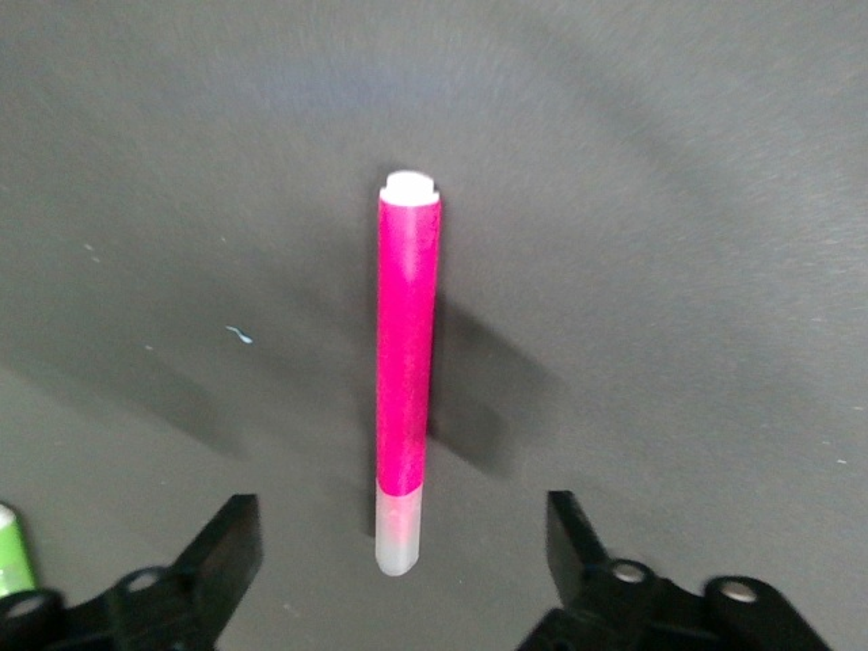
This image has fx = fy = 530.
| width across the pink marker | 1.5 cm |
